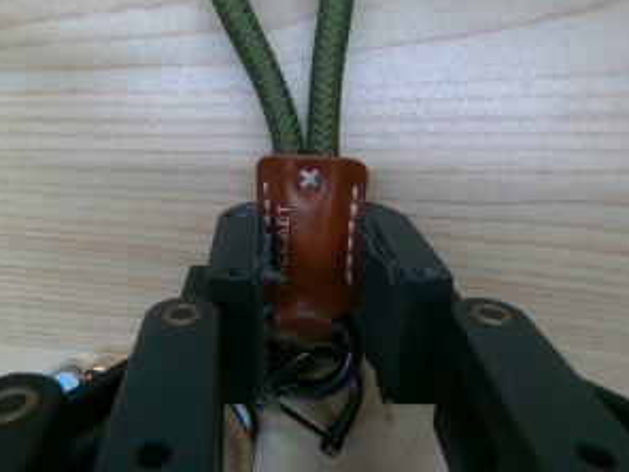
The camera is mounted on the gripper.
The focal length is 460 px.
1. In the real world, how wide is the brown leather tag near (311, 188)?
1.6 centimeters
